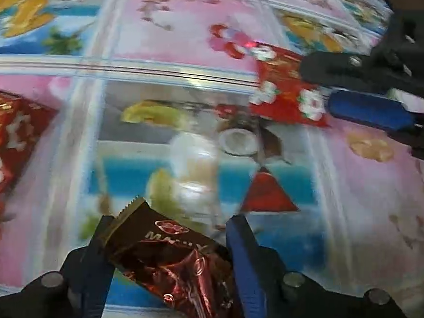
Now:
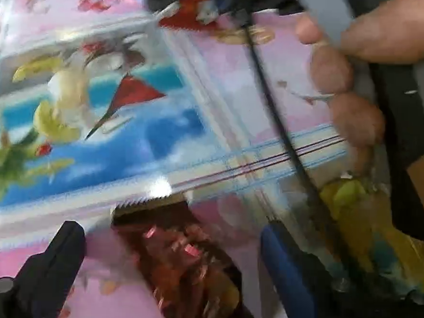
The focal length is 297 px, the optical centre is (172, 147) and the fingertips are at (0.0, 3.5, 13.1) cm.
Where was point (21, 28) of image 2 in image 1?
[135, 42]
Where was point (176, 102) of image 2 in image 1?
[306, 221]
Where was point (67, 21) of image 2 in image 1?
[193, 56]
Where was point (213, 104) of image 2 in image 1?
[337, 233]
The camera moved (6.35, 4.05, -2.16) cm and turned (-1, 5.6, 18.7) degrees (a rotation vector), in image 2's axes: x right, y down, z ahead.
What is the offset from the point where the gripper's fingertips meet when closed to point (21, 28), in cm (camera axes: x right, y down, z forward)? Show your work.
In image 1: (135, 42)
Lens distortion: too large to triangulate
Estimated depth ≈ 22.1 cm
Right of the camera ≈ -13.3 cm
Down from the camera ≈ -10.4 cm
From the fingertips = (right, down, depth) - fingertips = (-13.3, -10.4, 22.1) - (0.0, 3.5, 13.1) = (-13.3, -13.9, 9.0) cm
Would closing now pinch that exact spot? no
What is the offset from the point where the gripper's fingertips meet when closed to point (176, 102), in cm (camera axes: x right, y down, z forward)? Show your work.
In image 1: (306, 221)
Lens distortion: too large to triangulate
Estimated depth ≈ 17.2 cm
Right of the camera = (x - centre x) * depth / focal length = (176 - 172) * 17.2 / 297 = 0.2 cm
Down from the camera = (y - centre y) * depth / focal length = (102 - 147) * 17.2 / 297 = -2.6 cm
From the fingertips = (right, down, depth) - fingertips = (0.2, -2.6, 17.2) - (0.0, 3.5, 13.1) = (0.2, -6.1, 4.1) cm
Would closing now pinch that exact spot? no
